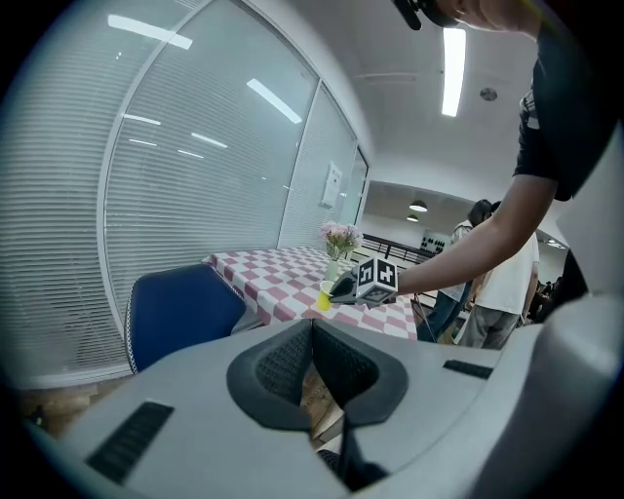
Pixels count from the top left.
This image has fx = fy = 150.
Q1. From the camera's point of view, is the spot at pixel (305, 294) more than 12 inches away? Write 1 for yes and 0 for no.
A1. 1

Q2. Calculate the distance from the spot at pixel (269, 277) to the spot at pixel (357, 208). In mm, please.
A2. About 2500 millimeters.

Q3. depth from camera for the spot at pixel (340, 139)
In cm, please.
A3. Maybe 157.1 centimeters.

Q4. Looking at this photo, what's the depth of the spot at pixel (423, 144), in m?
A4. The camera is 2.253 meters from the spot at pixel (423, 144).

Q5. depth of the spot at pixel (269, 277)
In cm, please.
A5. 67.7 centimeters, roughly.

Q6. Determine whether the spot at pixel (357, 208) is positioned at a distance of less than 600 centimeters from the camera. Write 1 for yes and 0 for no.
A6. 1

